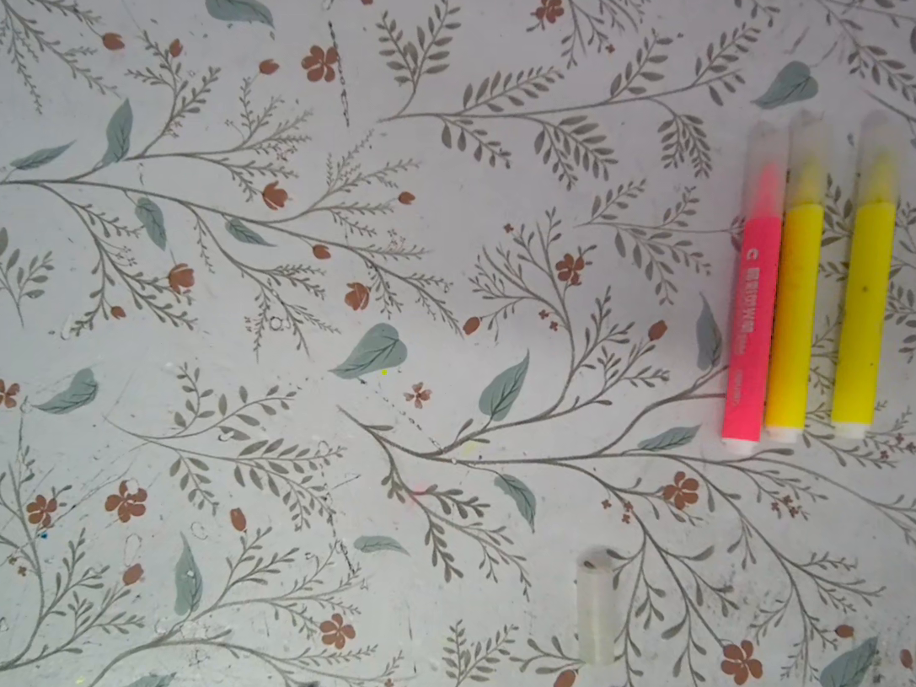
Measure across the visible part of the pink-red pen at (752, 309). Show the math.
True size: about 14.3 cm
Edge pixels: (739, 450), (770, 125)
Size in the image = sqrt((770 - 739)^2 + (450 - 125)^2) = 326 px
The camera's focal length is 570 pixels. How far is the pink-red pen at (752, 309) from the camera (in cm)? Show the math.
Depth = focal length * true size / size in the image = 570 * 14.3 / 326 = 25.0 cm
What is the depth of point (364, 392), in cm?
25.1
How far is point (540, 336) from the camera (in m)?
0.255
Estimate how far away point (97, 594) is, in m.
0.242
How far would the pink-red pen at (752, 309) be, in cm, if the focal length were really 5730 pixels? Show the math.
Depth = focal length * true size / size in the image = 5730 * 14.3 / 326 = 251.3 cm
